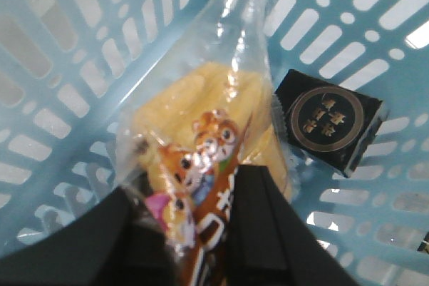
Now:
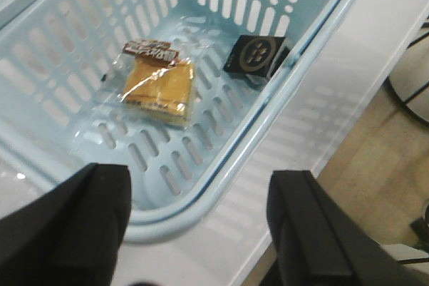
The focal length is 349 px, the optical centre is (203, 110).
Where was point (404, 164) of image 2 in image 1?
hidden
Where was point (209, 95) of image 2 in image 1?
hidden
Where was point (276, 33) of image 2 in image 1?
[350, 79]
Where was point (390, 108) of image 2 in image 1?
hidden
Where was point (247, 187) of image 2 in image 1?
out of view
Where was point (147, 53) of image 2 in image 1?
hidden
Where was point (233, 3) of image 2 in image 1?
[286, 20]
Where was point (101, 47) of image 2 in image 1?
[56, 99]
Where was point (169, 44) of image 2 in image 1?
hidden
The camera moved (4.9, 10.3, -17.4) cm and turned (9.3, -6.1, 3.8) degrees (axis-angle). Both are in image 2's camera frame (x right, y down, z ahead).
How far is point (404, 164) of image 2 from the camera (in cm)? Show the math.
Same point in image 1: hidden, so can't triangulate
Depth by eye ≈ 120.1 cm
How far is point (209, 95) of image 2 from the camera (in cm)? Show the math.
Same point in image 1: hidden, so can't triangulate
Depth by eye ≈ 43.7 cm
